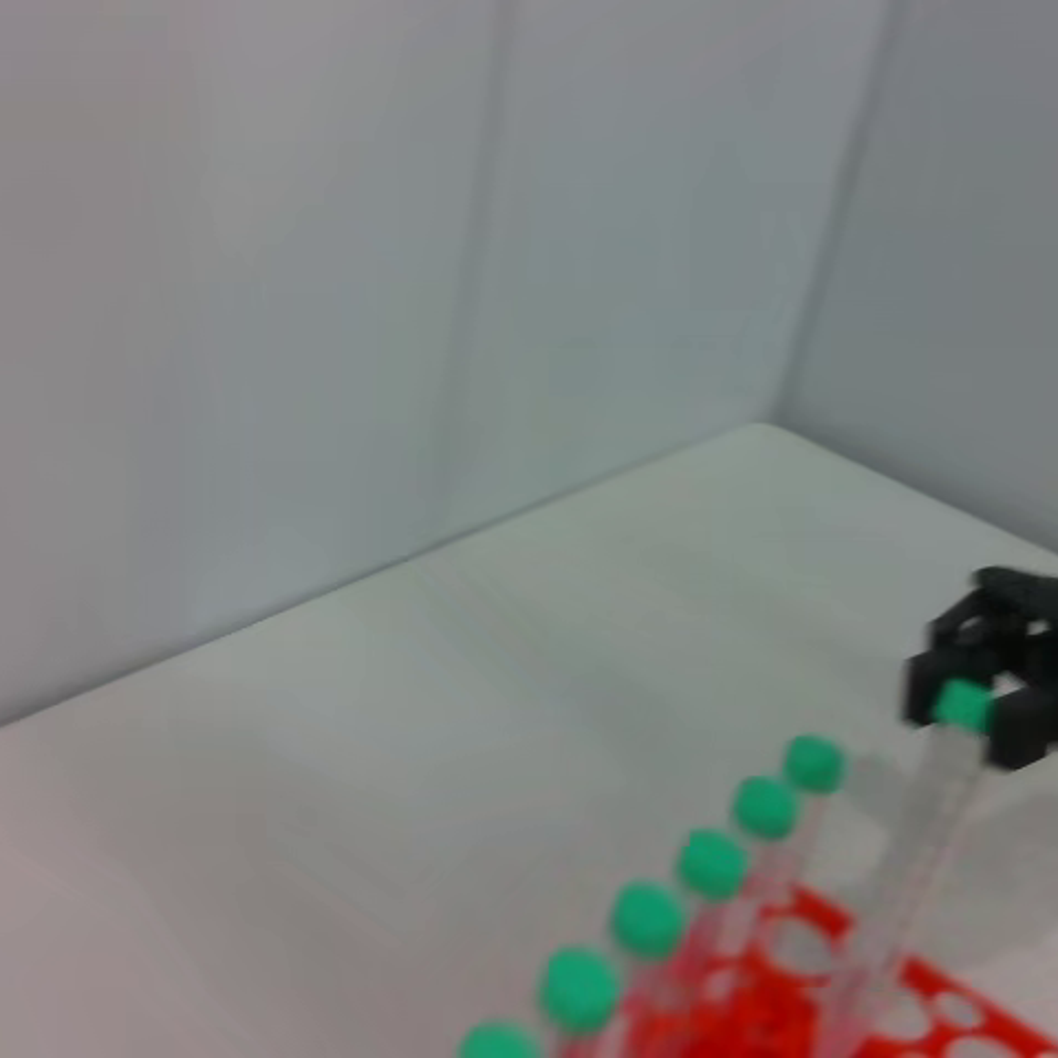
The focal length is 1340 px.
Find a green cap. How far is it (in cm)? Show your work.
Location: (580, 986)
Opposite edges: (538, 991), (620, 991)
Size in pixels = 620 - 538 = 82 px
True size ≈ 2.2 cm
Distance from the camera = focal length × true size / size in pixels = 1340 × 2.2 / 82 = 36.0 cm
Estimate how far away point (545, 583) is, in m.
0.749
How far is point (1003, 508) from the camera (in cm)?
93.4
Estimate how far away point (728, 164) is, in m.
0.812
